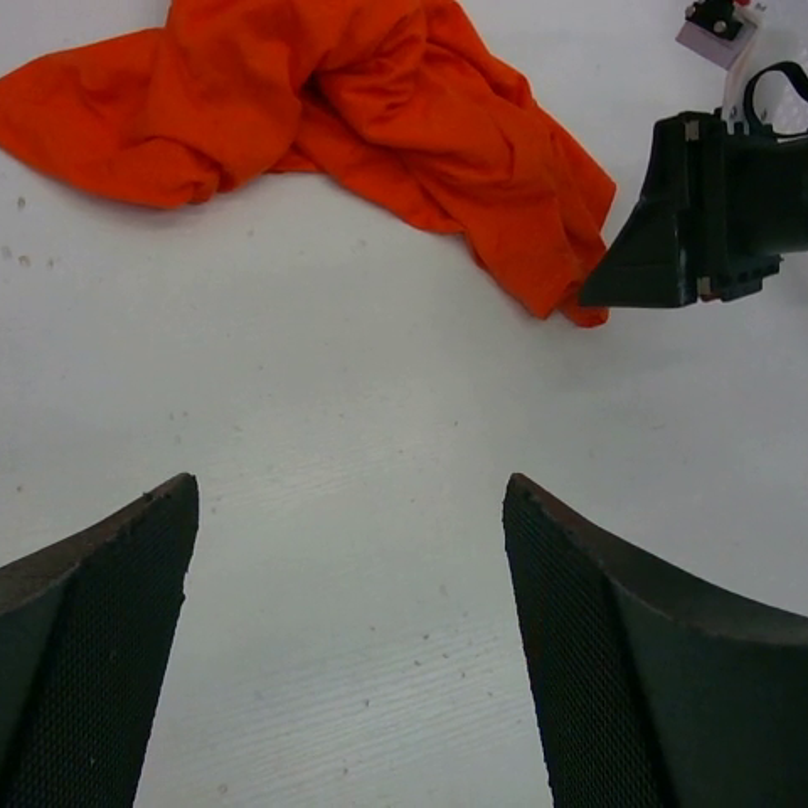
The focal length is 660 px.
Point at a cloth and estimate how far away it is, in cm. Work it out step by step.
Pixel: (377, 93)
Endpoints: (88, 45), (613, 191)
Size in the image = sqrt((613 - 88)**2 + (191 - 45)**2) = 545 px
Physical size ~ 37.8 cm
Distance = focal length * physical size / size in the image = 660 * 37.8 / 545 = 45.8 cm
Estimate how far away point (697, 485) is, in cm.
47.5
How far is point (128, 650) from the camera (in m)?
0.11
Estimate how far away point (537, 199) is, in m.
0.46
